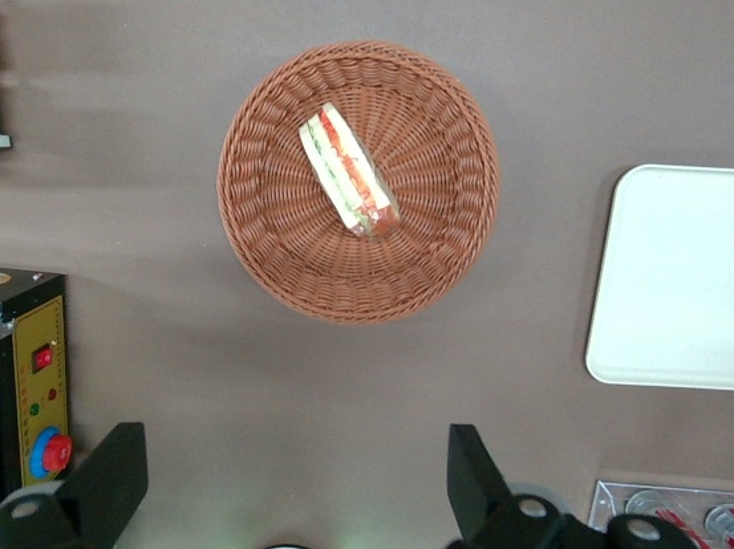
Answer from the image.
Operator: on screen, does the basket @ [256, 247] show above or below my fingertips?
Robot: Above.
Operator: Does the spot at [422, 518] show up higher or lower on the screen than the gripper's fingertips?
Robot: Lower.
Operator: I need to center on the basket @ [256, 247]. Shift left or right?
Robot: left
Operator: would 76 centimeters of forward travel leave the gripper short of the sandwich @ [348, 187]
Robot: No.
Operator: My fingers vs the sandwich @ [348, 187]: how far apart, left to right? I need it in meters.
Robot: right 0.022
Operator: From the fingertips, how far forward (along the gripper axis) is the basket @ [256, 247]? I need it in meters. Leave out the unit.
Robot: 0.414
